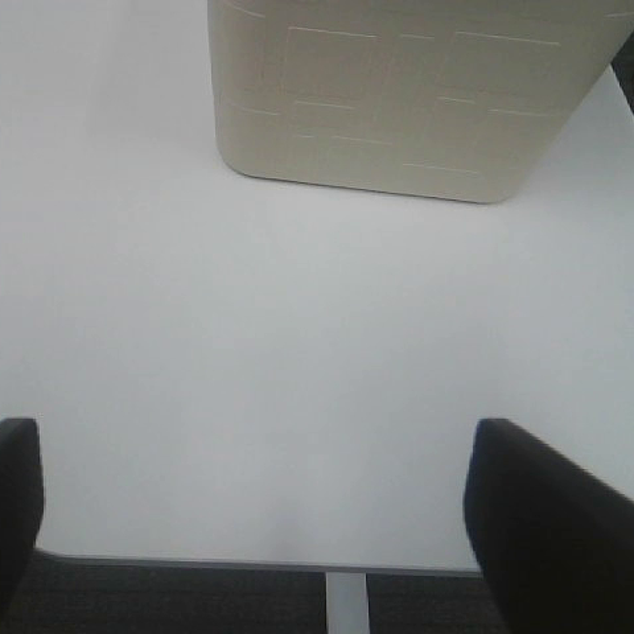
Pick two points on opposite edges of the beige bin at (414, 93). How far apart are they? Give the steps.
Physical size ≈ 21.5 cm
Opposite edges: (214, 101), (581, 101)
Size in the image = 581 - 214 = 367 px
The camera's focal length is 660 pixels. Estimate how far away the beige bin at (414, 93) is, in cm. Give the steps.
Distance = focal length · physical size / size in the image = 660 · 21.5 / 367 = 38.7 cm
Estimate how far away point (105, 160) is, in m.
0.483
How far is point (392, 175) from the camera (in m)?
0.445
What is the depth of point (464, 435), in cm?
36.4
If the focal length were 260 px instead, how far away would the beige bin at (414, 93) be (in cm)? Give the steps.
Distance = focal length · physical size / size in the image = 260 · 21.5 / 367 = 15.2 cm
